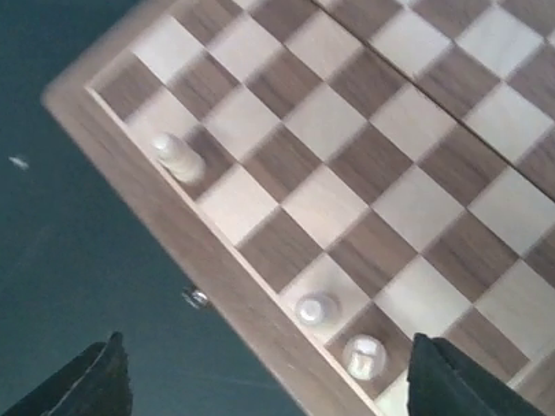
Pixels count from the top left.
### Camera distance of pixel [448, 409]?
approx. 0.078 metres

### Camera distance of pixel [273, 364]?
approx. 0.244 metres

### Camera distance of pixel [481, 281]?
approx. 0.238 metres

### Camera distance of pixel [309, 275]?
approx. 0.250 metres

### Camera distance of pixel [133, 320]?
approx. 0.282 metres

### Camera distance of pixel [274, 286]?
approx. 0.251 metres

